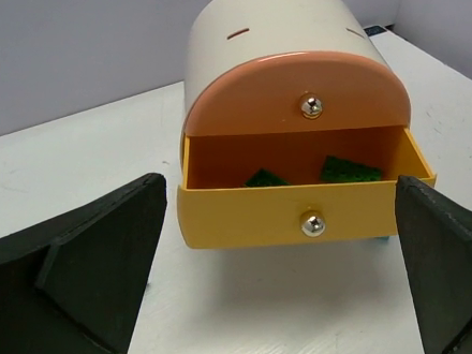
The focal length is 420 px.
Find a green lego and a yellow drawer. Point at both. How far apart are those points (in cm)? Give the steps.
Green lego: pixel (338, 171), depth ≈ 45.1 cm
Yellow drawer: pixel (221, 214), depth ≈ 35.3 cm
Gap across the image ≈ 11.2 cm
Depth gap = 45.1 - 35.3 = 9.8 cm
Straight-line distance = √(gap across the image² + depth gap²) = √(11.2² + 9.8²) = 14.9 cm
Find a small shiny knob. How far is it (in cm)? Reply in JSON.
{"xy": [312, 219], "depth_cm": 35.9}
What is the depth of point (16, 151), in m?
0.58
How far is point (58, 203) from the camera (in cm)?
52.2
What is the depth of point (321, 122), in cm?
39.4
